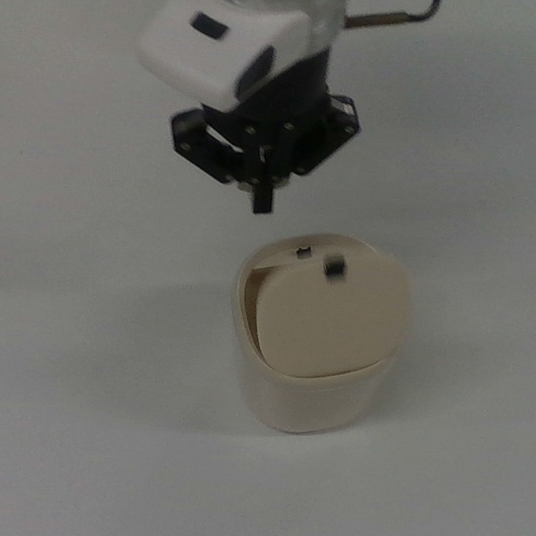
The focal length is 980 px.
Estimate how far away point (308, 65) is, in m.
0.570
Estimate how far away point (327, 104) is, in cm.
63.4
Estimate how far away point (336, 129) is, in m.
0.655
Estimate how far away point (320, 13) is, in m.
0.530
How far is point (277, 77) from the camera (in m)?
0.570
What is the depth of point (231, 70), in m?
0.510
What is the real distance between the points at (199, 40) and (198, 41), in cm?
0.1
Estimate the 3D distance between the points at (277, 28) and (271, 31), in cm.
0.4
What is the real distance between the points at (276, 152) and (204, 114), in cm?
5.7
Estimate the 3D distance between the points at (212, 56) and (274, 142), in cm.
14.9
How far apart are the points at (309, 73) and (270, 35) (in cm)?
6.6
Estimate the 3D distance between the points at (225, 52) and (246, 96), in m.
0.074
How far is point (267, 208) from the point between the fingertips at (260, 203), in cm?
1.4
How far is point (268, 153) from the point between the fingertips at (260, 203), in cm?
4.7
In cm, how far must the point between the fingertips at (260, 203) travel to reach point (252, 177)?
4.9
